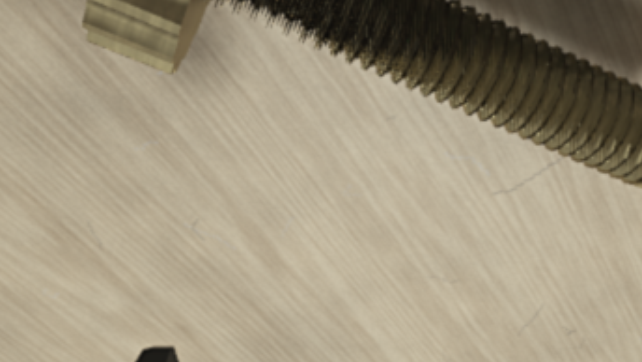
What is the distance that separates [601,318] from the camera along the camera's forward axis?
0.179 meters

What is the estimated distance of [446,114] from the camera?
0.145 metres

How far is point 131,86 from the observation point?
0.152m

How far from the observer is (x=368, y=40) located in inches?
4.26

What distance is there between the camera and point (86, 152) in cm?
16.5

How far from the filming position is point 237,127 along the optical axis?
15.5 centimetres

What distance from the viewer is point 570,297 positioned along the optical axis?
0.176 meters

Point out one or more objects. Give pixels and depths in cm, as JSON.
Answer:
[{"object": "bolt", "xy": [357, 21], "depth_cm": 10.7}]
